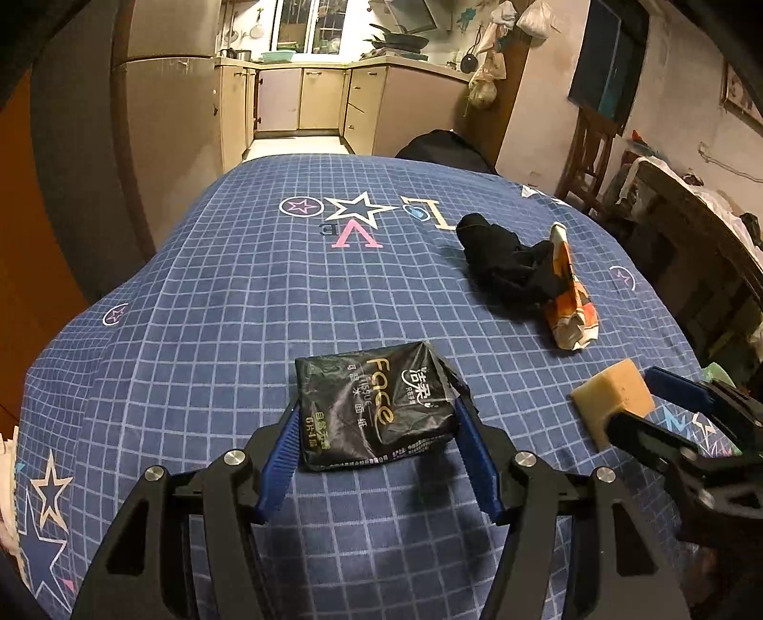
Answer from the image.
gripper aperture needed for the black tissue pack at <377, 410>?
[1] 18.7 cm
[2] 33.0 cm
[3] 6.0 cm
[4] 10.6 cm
3
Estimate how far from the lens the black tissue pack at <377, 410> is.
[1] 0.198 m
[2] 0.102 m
2
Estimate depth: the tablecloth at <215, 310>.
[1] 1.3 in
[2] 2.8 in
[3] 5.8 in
3
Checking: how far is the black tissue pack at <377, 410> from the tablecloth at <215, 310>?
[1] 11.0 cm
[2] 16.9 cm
1
